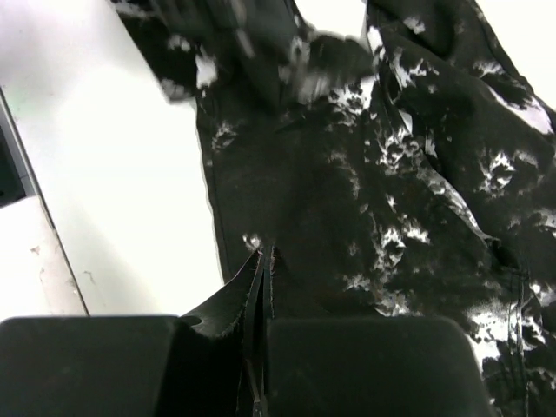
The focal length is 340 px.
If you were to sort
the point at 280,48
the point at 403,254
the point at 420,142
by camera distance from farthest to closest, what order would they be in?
the point at 420,142 → the point at 403,254 → the point at 280,48

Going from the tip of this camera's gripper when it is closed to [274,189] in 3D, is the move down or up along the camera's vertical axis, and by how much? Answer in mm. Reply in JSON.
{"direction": "up", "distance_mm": 38}

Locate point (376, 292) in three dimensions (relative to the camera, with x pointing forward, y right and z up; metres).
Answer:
(0.290, 0.082, -0.069)

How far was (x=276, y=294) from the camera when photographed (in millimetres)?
93

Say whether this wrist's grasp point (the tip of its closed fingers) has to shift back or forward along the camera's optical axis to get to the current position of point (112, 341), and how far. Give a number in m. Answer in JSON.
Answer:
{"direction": "back", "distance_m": 0.117}

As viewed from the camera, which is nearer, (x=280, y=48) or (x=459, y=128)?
(x=280, y=48)

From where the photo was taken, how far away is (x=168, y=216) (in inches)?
12.28

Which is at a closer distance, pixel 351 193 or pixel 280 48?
pixel 280 48

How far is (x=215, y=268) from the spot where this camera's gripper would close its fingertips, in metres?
0.17

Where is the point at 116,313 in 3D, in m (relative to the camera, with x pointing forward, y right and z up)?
(0.290, -0.139, -0.087)

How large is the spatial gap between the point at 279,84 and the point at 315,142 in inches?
2.64

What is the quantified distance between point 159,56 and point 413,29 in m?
0.26

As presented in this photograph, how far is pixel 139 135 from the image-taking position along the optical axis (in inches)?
12.88

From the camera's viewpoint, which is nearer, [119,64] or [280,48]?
[280,48]

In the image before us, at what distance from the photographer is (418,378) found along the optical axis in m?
0.03

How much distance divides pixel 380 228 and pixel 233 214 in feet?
0.42

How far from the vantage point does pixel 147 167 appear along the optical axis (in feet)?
1.05

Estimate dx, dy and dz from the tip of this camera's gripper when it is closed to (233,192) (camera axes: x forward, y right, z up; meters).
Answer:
(0.164, -0.037, 0.036)

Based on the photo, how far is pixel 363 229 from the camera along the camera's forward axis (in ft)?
0.97

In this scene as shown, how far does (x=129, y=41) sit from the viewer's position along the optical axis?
0.35 m

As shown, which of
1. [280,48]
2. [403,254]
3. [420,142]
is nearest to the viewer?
[280,48]

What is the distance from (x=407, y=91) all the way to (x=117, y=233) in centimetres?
29.8

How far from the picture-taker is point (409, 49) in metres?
0.32

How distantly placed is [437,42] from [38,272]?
1.428 ft

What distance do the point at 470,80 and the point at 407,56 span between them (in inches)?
2.39

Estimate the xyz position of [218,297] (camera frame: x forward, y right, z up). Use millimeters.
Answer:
(93, -17, -23)

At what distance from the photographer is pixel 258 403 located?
7.5cm
